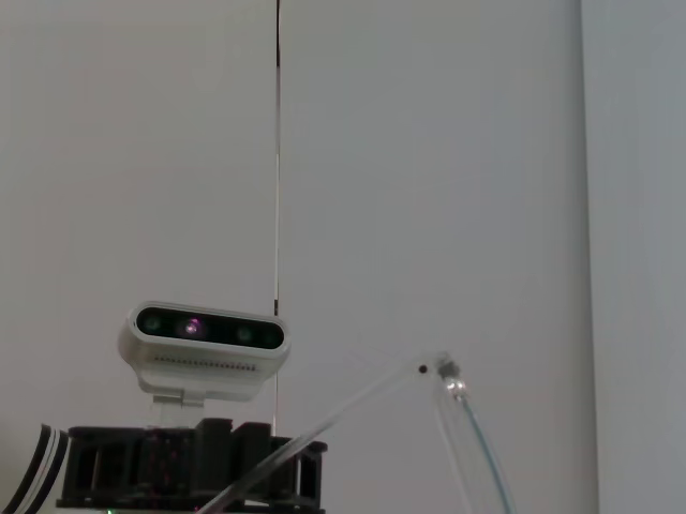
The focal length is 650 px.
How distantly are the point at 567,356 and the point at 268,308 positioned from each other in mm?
377

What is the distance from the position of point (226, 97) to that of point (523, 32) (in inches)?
14.48

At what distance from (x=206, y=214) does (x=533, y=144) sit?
0.408 m

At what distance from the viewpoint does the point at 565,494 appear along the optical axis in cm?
81.2

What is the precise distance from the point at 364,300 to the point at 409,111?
236 mm

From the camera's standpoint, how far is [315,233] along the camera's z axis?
783 millimetres

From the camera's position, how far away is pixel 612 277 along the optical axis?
74.7 cm

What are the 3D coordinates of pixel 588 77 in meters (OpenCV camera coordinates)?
(0.281, -0.213, 0.771)

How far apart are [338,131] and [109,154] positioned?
26.6cm

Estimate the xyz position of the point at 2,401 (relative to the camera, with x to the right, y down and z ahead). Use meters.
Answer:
(-0.388, 0.159, 0.732)

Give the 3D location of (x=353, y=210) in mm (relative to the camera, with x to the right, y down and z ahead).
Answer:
(4, -59, 789)

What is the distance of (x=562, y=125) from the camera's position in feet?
2.649

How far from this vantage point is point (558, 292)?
0.817m

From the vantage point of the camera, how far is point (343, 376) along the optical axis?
786 mm

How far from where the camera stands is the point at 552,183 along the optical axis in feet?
2.664

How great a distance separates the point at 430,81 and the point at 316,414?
425 mm

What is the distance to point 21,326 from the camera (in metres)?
0.738

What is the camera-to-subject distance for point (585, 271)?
0.819 metres
